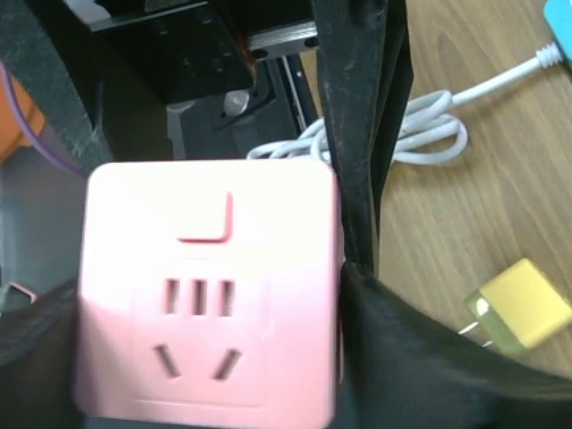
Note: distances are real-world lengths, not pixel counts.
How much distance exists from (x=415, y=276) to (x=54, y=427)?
29.6 centimetres

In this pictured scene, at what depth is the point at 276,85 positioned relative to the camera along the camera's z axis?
1.514 feet

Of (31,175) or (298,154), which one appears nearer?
(298,154)

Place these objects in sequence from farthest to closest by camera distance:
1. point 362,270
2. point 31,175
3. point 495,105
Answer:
point 31,175 > point 495,105 > point 362,270

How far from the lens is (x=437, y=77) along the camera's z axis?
0.379 meters

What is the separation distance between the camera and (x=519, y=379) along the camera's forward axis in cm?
7.1

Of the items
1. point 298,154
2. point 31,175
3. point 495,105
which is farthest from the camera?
point 31,175

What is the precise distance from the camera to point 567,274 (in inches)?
12.36

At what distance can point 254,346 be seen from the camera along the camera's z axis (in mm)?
111

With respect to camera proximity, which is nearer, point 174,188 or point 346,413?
point 174,188

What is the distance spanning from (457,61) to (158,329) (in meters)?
0.326

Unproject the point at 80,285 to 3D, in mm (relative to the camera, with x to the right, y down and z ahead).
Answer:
(-48, 17, 120)

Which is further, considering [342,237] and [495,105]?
[495,105]

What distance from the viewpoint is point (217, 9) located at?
15.8cm

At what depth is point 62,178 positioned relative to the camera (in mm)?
561

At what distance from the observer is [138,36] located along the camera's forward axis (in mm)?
166

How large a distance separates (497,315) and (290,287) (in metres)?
0.230

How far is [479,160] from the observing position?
13.90 inches

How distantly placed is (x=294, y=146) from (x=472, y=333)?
0.186m

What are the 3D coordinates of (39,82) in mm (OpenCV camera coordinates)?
(-70, -37, 142)

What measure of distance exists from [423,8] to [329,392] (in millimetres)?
356

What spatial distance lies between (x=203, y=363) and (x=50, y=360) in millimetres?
31

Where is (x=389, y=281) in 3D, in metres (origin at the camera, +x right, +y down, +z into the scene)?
(0.072, 0.047, 0.376)
